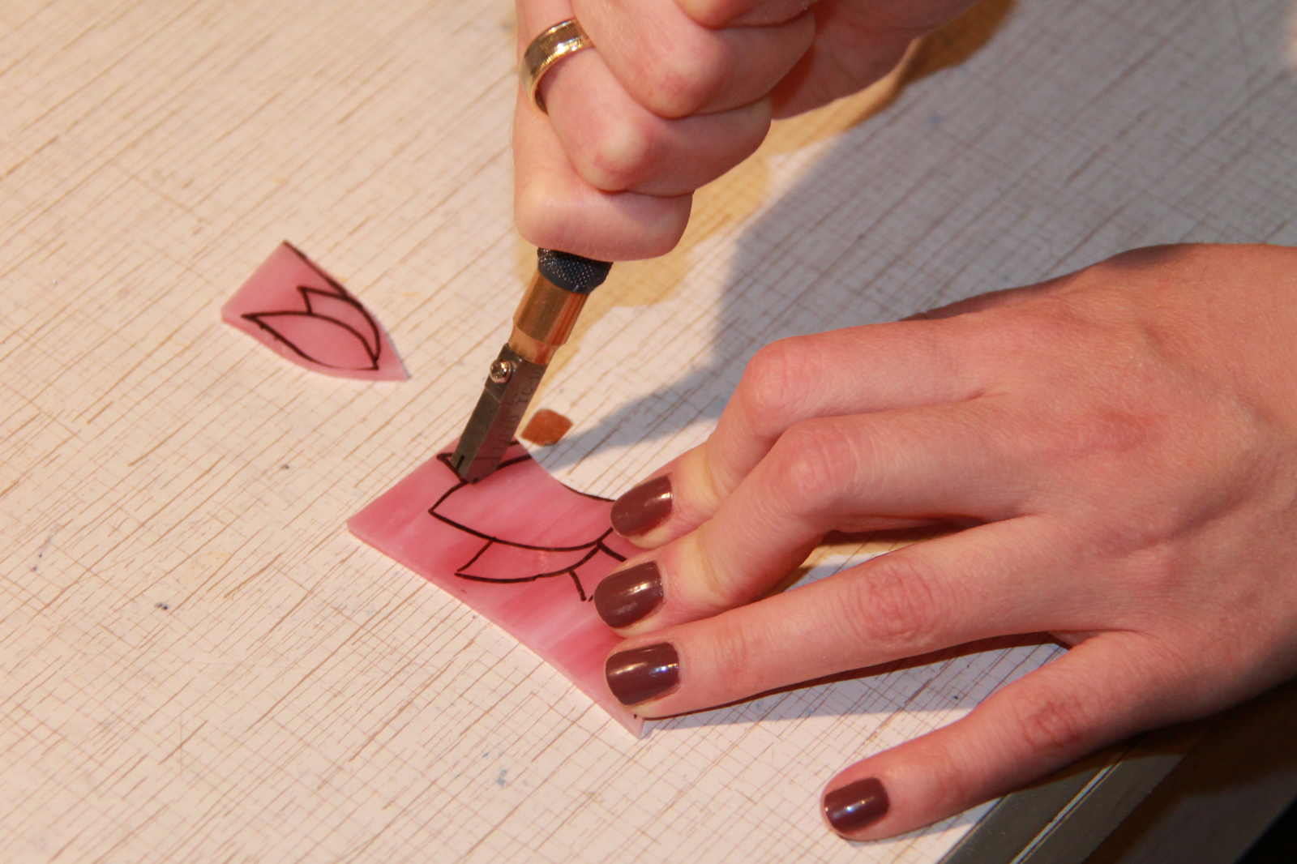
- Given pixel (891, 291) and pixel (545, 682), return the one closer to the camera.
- Pixel (545, 682)
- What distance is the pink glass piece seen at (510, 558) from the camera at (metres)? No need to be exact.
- 0.37 meters
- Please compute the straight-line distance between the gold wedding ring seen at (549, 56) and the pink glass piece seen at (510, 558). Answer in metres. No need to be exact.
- 0.11 meters
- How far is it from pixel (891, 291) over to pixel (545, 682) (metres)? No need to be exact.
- 0.13 meters
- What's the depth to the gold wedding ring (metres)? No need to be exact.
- 0.33 meters
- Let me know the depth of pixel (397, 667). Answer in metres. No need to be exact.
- 0.35 meters
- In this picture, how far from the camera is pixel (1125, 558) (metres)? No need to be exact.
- 0.34 meters
